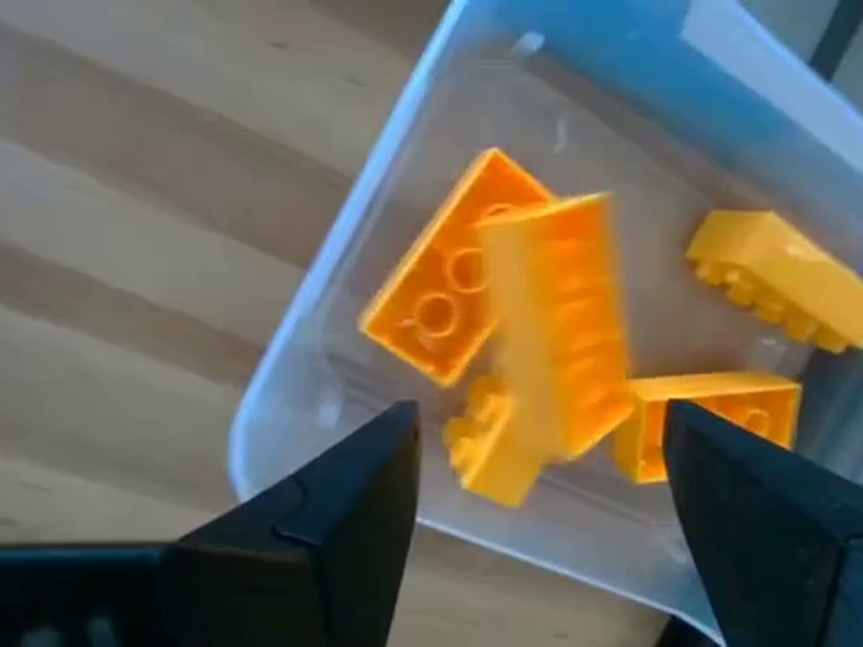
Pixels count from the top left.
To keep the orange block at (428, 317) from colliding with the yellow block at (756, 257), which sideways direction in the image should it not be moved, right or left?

right

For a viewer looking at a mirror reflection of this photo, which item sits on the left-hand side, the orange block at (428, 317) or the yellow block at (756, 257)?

the yellow block

